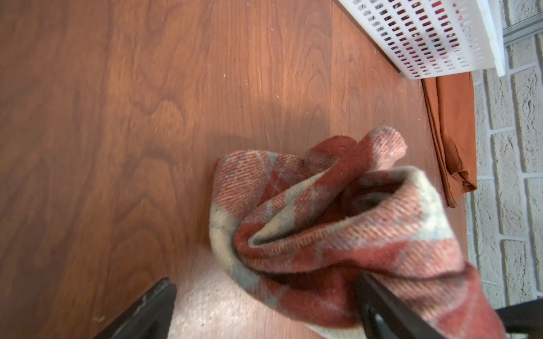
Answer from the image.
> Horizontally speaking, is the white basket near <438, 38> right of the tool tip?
Yep
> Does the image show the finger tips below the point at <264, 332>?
Nope
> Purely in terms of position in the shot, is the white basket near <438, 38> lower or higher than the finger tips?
Higher
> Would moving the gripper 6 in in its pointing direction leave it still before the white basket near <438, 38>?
Yep
